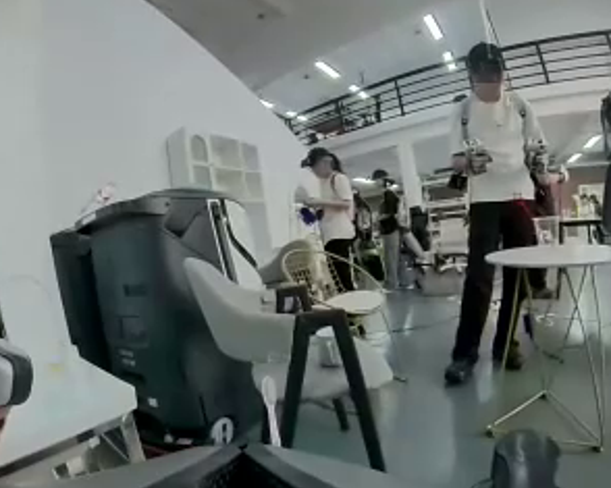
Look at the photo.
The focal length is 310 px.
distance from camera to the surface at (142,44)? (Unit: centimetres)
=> around 246.8 centimetres
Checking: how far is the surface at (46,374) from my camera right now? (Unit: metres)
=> around 0.722 metres
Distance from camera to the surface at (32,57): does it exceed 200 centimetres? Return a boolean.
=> false
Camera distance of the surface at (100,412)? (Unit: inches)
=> around 21.2 inches
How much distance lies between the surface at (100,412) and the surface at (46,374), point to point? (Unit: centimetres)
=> around 40.0 centimetres
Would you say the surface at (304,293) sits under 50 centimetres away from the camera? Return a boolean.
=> false
